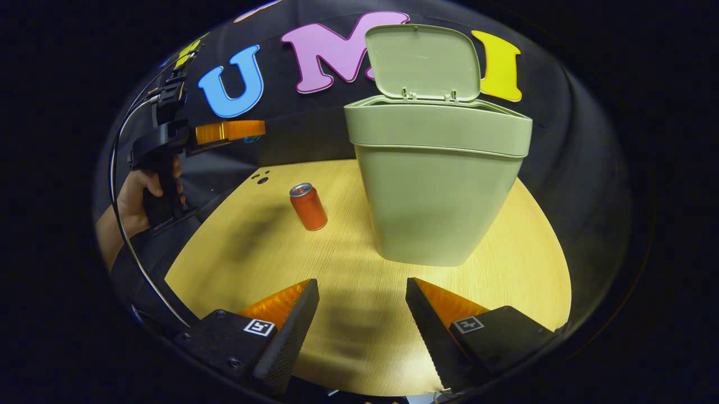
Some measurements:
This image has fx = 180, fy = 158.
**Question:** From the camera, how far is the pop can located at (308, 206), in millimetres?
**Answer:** 371 mm

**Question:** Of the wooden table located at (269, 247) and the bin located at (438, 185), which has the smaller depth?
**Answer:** the bin

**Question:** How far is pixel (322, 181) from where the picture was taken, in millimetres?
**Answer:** 587 mm

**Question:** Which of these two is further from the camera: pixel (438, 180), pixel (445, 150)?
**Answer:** pixel (438, 180)

